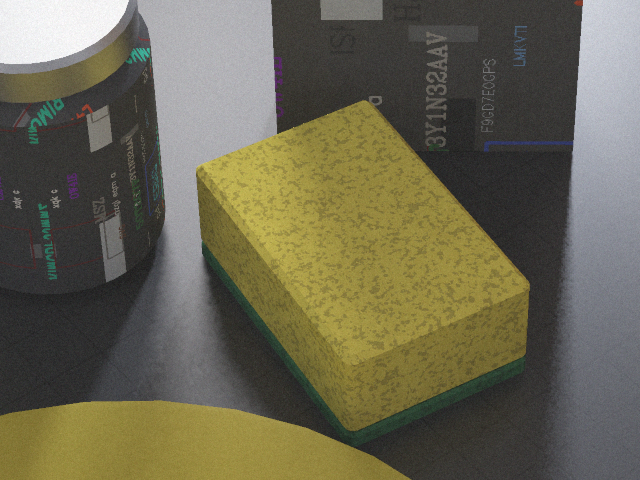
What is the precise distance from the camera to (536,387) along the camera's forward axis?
29.69 inches

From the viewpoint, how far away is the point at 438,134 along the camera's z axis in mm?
822

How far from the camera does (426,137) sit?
2.700 feet

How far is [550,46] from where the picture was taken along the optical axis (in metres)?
0.794

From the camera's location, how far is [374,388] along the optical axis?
72.4 centimetres

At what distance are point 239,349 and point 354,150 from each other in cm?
7.0

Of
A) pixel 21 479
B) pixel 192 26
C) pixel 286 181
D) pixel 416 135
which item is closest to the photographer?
pixel 21 479

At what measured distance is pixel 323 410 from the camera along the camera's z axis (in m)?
0.745

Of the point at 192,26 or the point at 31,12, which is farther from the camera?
the point at 192,26

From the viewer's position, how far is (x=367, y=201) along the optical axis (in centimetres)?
75.7

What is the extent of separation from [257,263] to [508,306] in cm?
7.6

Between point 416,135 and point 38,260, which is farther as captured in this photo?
point 416,135

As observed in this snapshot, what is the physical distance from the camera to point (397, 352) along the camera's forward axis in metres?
0.719

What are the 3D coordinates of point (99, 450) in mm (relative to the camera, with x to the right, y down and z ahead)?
(-63, 60, 721)

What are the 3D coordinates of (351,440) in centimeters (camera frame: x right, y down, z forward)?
(0.9, 5.9, 73.6)

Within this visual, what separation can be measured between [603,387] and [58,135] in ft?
0.586

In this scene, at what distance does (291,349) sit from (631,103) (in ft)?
0.541
